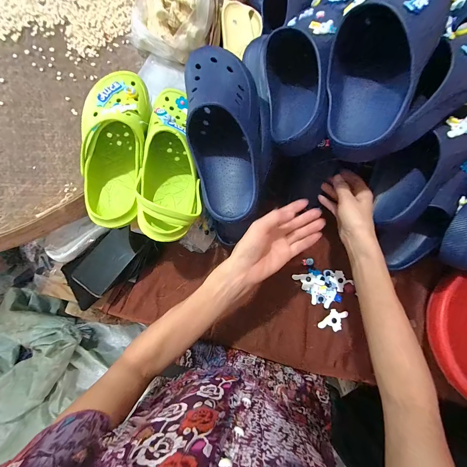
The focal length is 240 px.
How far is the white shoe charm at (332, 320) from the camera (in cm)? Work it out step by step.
Opposite edges: (317, 323), (341, 329)
Actual size ≈ 5.0 cm
Size in the image = √((341 - 317)² + (329 - 323)²) = 25 px
Distance from the camera = focal length · actual size / size in the image = 240 · 5.0 / 25 = 48.0 cm
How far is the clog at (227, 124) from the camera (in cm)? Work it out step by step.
Opposite edges: (218, 47), (228, 223)
Actual size ≈ 26.6 cm
Size in the image = √((228 - 218)² + (223 - 47)²) = 176 px
Distance from the camera = focal length · actual size / size in the image = 240 · 26.6 / 176 = 36.3 cm
